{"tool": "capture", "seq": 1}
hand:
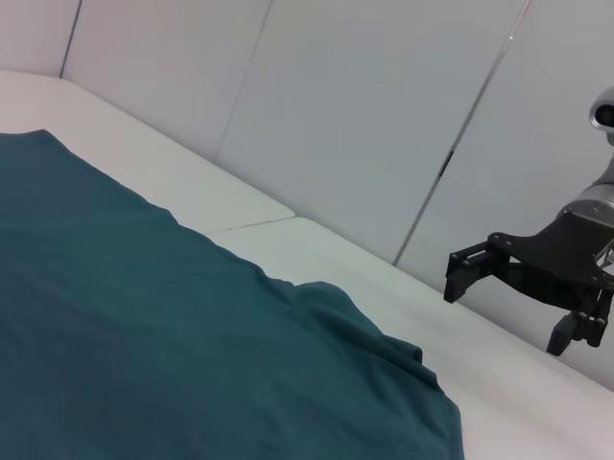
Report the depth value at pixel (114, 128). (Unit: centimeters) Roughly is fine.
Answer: 103 cm
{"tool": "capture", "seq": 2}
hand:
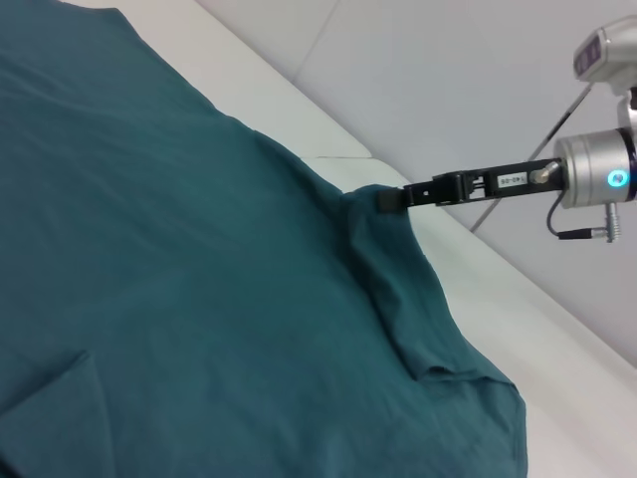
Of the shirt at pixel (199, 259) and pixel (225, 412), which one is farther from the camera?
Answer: The shirt at pixel (199, 259)
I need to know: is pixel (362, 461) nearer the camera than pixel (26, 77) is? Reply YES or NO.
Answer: YES
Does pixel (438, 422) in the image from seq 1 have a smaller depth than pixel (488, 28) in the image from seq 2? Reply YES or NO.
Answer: YES
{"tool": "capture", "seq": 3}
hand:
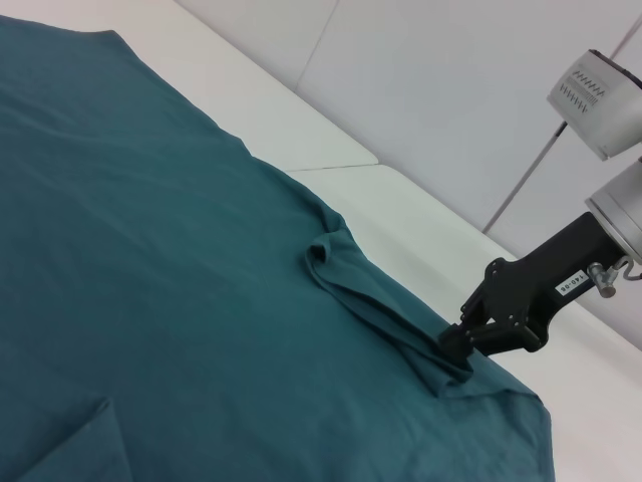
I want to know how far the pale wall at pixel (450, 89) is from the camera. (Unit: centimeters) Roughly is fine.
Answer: 87 cm
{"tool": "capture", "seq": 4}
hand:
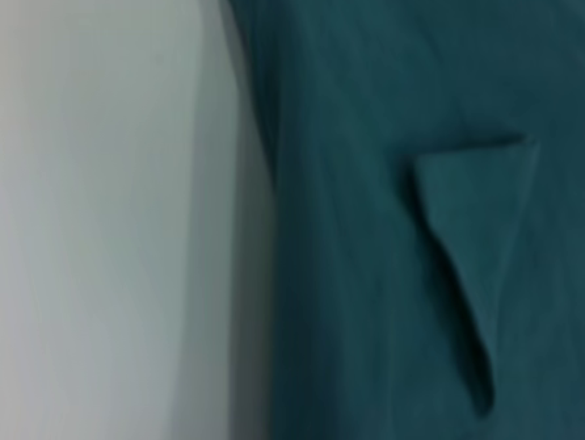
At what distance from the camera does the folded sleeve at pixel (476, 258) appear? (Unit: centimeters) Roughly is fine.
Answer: 27 cm
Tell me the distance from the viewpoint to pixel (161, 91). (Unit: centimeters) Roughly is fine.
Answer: 22 cm
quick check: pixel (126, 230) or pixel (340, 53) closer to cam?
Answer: Pixel (126, 230)
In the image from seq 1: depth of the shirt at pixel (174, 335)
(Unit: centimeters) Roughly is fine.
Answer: 50 cm
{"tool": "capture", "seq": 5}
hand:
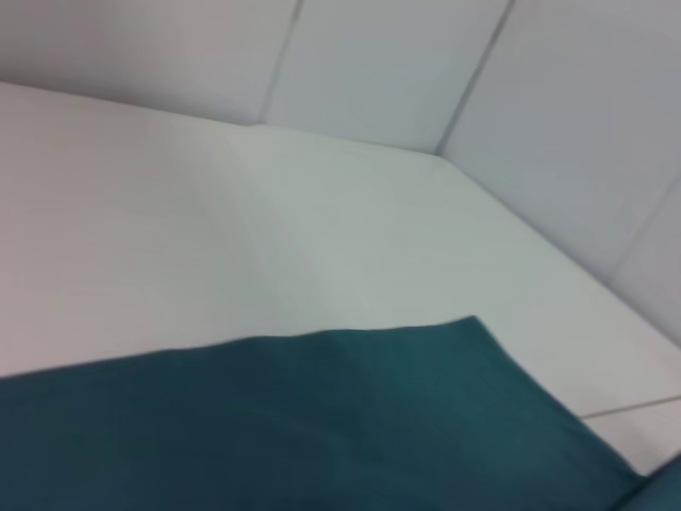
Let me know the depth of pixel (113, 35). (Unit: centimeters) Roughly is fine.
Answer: 77 cm
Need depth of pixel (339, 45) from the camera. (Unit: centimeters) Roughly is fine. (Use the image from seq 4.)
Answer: 26 cm
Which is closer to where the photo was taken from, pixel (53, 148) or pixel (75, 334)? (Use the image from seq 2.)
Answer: Pixel (75, 334)
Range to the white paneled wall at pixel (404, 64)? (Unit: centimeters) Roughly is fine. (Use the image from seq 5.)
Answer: 102 cm
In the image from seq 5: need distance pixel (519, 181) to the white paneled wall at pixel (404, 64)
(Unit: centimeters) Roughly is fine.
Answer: 27 cm
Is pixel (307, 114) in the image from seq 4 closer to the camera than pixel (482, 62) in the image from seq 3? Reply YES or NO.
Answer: YES
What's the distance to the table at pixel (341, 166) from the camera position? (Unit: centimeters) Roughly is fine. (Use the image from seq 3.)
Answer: 81 cm
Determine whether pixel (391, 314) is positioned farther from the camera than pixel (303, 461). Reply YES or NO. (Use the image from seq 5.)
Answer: YES
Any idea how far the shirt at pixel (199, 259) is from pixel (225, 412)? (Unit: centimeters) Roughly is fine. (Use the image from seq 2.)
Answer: 14 cm
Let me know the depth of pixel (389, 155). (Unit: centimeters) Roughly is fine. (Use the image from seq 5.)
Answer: 107 cm
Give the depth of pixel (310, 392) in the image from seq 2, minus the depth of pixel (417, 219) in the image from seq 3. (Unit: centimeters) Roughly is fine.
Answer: -41 cm
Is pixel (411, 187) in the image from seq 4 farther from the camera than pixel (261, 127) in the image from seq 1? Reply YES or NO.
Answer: NO
